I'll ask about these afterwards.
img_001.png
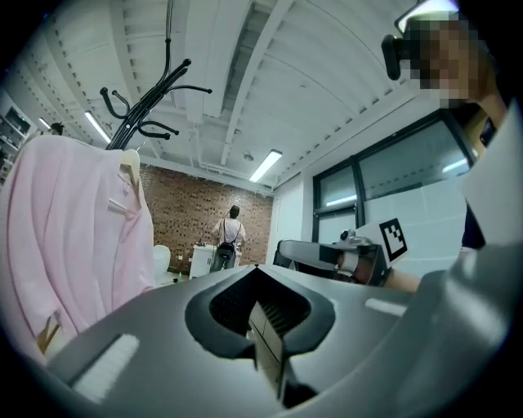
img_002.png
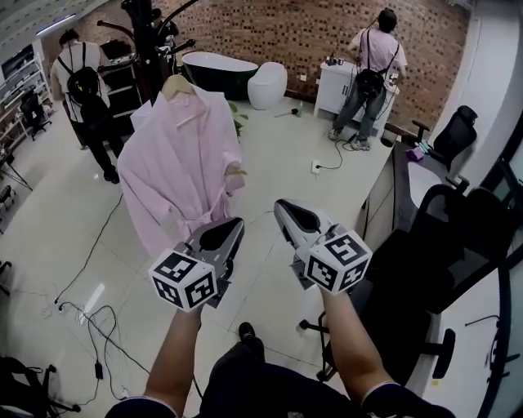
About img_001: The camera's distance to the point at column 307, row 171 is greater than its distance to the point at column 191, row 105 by 4.3 feet.
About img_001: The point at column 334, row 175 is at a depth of 7.2 feet.
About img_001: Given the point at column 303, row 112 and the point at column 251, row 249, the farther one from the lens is the point at column 251, row 249.
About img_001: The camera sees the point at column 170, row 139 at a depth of 7.5 feet.
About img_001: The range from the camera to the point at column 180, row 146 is 8.3 feet.
